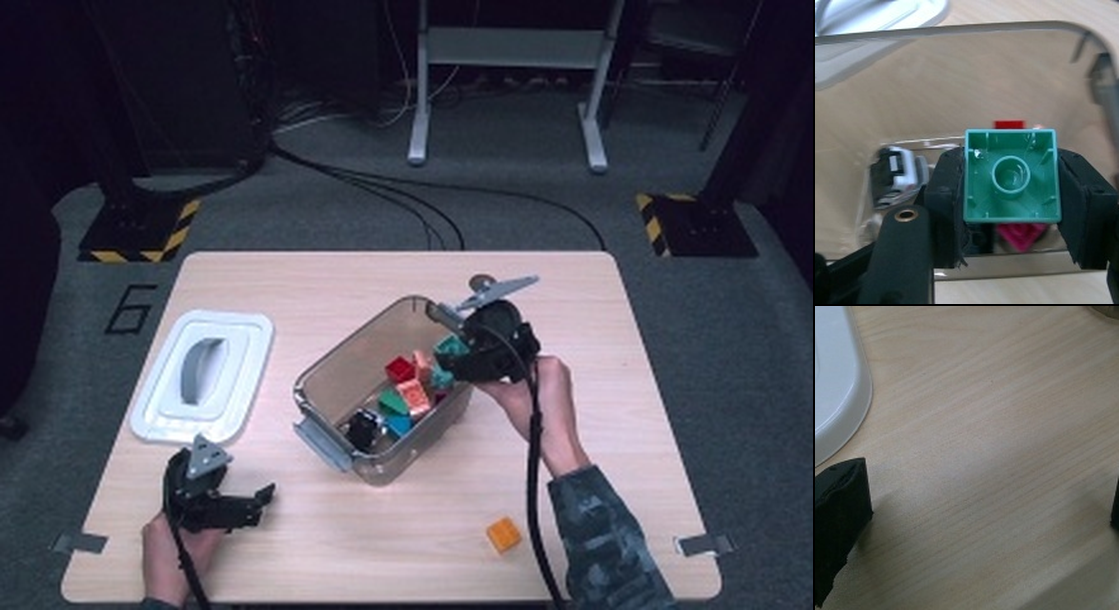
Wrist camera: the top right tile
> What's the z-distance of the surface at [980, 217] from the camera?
Roughly 9.3 cm.
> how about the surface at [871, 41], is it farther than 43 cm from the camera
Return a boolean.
False
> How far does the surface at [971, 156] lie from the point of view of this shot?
Roughly 10.0 cm.
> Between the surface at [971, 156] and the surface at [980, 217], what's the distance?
Roughly 2.2 cm.
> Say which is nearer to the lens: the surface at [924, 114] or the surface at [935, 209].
The surface at [935, 209].
